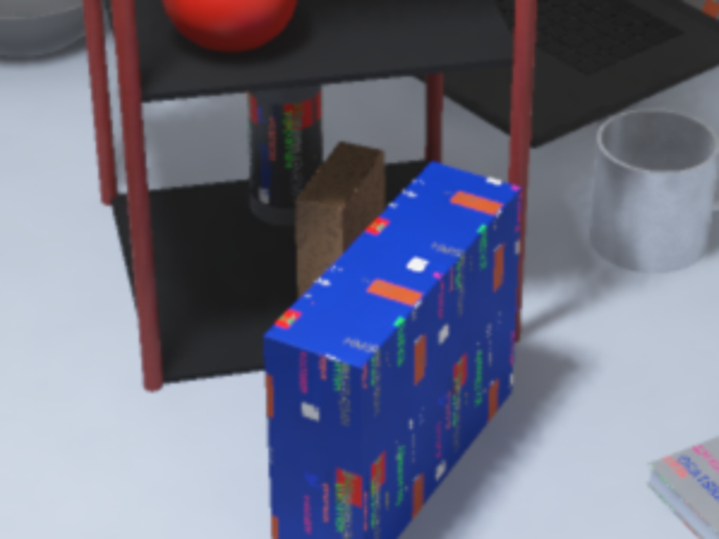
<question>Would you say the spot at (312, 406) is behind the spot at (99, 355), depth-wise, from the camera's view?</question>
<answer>no</answer>
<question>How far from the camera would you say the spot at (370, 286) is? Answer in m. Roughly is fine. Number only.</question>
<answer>1.2</answer>
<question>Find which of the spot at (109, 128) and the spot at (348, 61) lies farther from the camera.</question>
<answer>spot at (109, 128)</answer>
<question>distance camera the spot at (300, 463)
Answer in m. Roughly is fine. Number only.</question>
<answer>1.2</answer>
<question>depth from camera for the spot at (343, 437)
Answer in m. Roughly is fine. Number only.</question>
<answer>1.2</answer>
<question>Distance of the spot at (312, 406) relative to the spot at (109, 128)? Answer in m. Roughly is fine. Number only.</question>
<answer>0.4</answer>
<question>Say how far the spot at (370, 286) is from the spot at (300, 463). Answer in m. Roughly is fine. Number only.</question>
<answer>0.1</answer>
